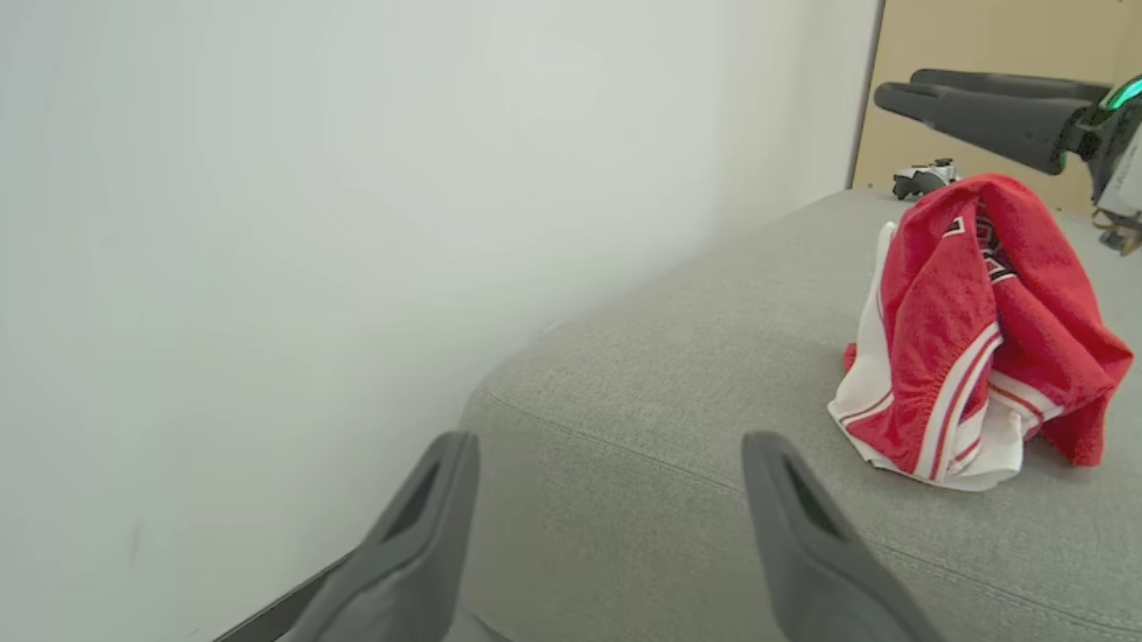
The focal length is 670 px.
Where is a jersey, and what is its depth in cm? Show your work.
Location: (980, 335)
Opposite edges: (949, 486), (1036, 199)
Size in pixels = √((1036 − 949)² + (486 − 199)²) = 300 px
Real size ≈ 18.3 cm
Distance from the camera = focal length × real size ÷ size in pixels = 670 × 18.3 ÷ 300 = 40.9 cm
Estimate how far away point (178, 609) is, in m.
0.660
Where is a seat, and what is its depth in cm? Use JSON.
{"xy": [705, 430], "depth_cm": 49.1}
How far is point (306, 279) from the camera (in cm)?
68.3
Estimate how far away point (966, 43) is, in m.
1.766
